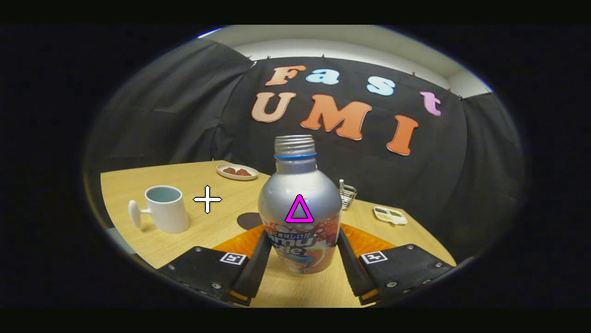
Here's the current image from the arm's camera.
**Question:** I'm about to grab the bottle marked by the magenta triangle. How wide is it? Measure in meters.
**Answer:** 0.060 metres

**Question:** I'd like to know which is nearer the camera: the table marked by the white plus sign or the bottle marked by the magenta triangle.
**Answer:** the bottle

